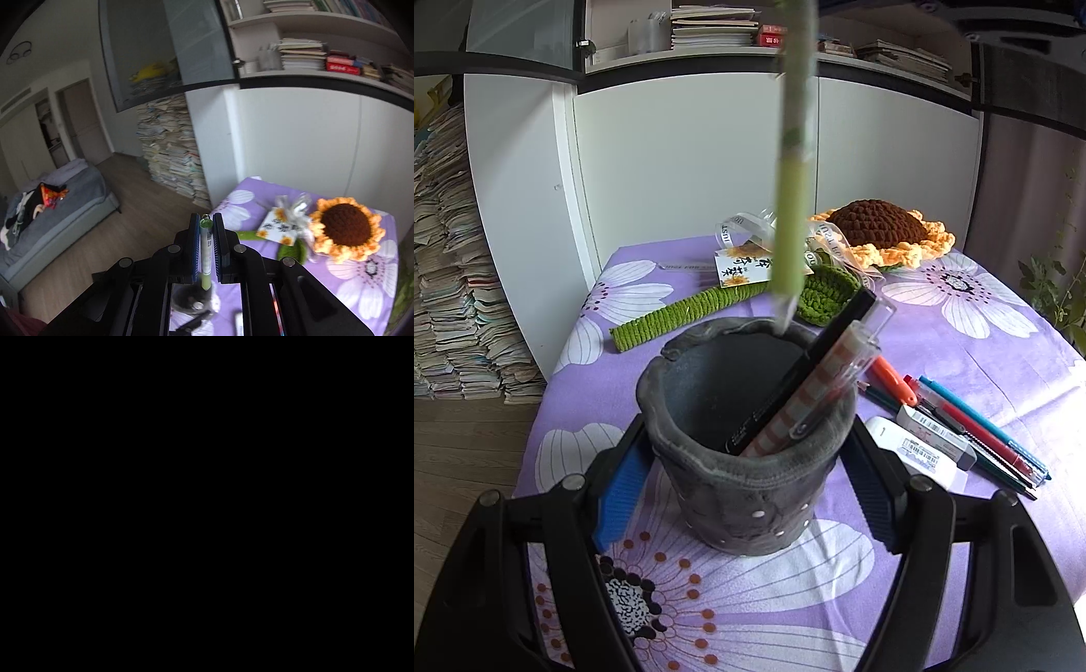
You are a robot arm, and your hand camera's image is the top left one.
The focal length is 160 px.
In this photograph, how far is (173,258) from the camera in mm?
71

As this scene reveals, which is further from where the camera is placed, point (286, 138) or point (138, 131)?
point (138, 131)

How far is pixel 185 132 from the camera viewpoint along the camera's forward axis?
3.220 feet

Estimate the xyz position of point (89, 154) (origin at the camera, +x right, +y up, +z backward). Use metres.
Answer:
(-2.641, 0.517, -2.897)

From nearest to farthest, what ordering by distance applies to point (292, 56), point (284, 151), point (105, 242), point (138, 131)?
point (292, 56) → point (284, 151) → point (105, 242) → point (138, 131)

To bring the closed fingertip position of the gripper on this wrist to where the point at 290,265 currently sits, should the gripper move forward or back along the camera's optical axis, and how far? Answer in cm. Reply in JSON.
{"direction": "back", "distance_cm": 6.9}

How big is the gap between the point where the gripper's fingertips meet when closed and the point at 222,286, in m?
0.228

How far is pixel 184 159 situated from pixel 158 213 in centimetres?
51.0

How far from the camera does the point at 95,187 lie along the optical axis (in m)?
1.123

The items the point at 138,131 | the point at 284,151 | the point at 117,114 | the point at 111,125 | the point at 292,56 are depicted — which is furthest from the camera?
the point at 111,125

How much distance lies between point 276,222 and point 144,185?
1643 millimetres

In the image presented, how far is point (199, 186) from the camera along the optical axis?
118.9cm

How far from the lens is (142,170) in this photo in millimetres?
2074

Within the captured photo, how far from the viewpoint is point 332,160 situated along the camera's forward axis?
18.87 inches

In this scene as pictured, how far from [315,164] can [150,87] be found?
2.126ft

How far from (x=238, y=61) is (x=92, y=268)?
5.054 feet

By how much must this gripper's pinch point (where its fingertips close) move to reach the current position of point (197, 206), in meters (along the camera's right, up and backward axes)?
(-0.073, -0.205, -1.139)

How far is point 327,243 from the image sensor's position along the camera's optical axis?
0.224 m

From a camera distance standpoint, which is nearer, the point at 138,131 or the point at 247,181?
the point at 247,181

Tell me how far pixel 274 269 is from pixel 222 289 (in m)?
0.260

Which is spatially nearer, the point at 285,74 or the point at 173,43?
the point at 173,43

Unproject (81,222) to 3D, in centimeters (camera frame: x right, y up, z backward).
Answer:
(-108.2, -40.0, -103.1)

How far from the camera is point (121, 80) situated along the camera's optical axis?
11.46 inches

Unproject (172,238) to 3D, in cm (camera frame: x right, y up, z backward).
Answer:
(-23.0, -42.4, -102.2)

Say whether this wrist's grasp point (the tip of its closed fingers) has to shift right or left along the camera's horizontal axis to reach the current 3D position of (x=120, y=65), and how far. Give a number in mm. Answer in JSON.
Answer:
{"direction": "left", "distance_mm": 208}

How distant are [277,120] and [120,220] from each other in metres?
1.416

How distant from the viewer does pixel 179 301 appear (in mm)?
175
